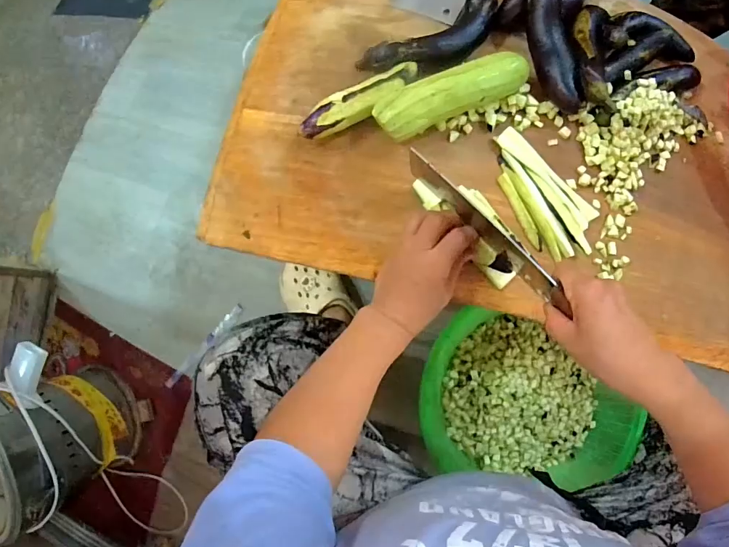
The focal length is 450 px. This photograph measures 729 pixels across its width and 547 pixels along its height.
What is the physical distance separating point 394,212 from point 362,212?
0.112 ft

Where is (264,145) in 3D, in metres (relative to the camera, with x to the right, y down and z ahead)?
(-0.114, -0.145, 0.481)

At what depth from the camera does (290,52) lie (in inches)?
19.24

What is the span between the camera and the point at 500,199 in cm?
46.7

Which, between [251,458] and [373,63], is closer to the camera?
[251,458]

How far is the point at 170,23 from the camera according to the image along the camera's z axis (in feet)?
2.902

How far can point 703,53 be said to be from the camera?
1.576ft

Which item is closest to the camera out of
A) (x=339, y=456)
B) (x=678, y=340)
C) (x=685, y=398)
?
(x=685, y=398)

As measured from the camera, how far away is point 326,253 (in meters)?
0.477

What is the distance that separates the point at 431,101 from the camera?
424 millimetres

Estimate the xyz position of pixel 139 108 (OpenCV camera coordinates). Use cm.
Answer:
(-52.5, -38.9, 88.8)

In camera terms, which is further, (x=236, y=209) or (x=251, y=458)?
(x=236, y=209)

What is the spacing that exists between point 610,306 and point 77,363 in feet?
3.164

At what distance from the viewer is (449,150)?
47.8cm

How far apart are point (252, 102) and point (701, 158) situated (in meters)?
0.583

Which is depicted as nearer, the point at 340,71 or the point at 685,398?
the point at 685,398

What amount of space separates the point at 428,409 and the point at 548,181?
33.0cm

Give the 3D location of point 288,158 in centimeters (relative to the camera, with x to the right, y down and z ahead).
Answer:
(-8.6, -12.7, 48.1)

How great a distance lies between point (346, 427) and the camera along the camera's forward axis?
1.212 feet

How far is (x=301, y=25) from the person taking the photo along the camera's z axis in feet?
1.616

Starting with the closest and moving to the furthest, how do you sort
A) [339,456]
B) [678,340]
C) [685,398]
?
1. [685,398]
2. [339,456]
3. [678,340]

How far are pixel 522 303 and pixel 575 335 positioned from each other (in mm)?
150

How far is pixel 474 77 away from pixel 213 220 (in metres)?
0.318
